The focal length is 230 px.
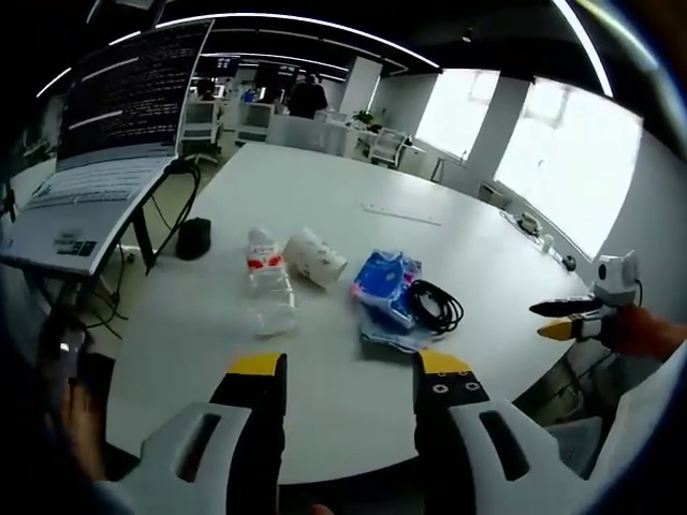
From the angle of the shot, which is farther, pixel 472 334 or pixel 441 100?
pixel 441 100

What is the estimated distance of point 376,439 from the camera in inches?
7.16

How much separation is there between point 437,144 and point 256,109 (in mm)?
3189

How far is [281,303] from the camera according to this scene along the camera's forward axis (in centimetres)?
28.5

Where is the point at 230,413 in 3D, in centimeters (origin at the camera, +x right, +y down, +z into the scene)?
(-4.1, 5.3, 5.5)

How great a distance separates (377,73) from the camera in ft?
15.466

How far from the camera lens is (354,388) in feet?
0.750

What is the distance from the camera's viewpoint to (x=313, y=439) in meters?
0.168

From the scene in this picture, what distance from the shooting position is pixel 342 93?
4994mm

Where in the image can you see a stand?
(143,234)

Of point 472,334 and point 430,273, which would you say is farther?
point 430,273

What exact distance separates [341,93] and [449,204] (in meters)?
5.844

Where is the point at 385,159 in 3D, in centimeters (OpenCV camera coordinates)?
(57.4, -155.0, 338.9)

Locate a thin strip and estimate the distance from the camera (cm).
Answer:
(399, 215), 67.3 cm

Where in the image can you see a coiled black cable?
[434,306]

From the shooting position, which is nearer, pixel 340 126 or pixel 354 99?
pixel 340 126

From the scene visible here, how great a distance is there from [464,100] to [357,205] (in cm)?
400.6

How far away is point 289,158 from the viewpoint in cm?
84.7

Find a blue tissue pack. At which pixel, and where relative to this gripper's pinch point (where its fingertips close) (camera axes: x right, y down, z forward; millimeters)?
(384, 278), offset (60, -13, 246)

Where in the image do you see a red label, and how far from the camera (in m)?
[258,262], 0.271 m

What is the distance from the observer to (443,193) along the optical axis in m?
1.154

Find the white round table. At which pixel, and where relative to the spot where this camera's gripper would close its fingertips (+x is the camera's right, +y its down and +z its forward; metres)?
[322,193], offset (-0.077, -0.229, 0.510)

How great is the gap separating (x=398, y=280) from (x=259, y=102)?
10.060 ft
